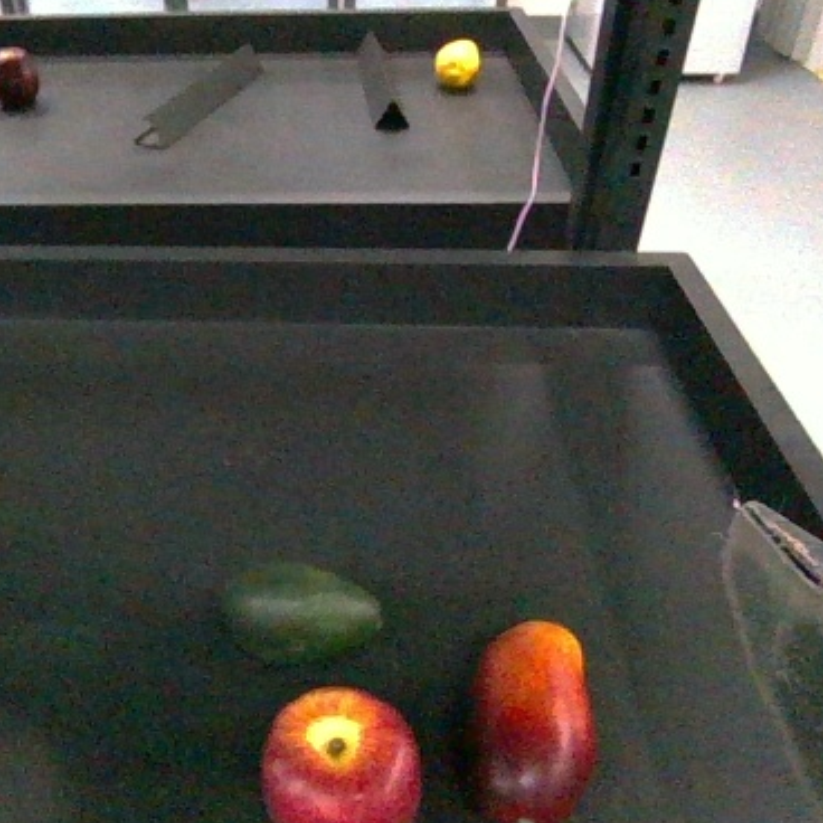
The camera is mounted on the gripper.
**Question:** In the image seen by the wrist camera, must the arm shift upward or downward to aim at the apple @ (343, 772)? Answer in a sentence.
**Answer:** The gripper, to aim squarely at the apple @ (343, 772), must move in the image down.

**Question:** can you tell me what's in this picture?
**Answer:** a few pieces of fruit or fake fruit sit in a black tray, with another dark tray behind it holding a couple more round items and two dark angled strips.

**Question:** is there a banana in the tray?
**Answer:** no, there's no banana in view.

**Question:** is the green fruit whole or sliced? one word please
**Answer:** whole

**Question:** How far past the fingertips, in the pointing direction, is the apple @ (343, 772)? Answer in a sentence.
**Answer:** In the gripper's forward direction, the gap from the tips to the apple @ (343, 772) measures 7in.

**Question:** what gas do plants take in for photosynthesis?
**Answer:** carbon dioxide

